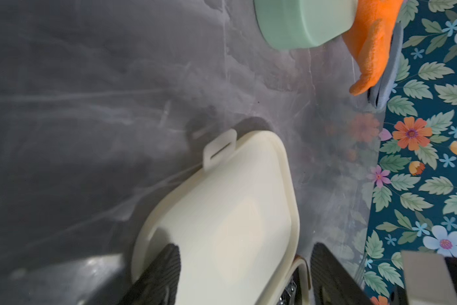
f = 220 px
Input: What distance is the cream lid at column 228, row 204 from the camera at?
Output: 0.124 meters
Input: From the wrist camera, does the cream lid at column 228, row 204 show up left or right of the gripper?
Output: left
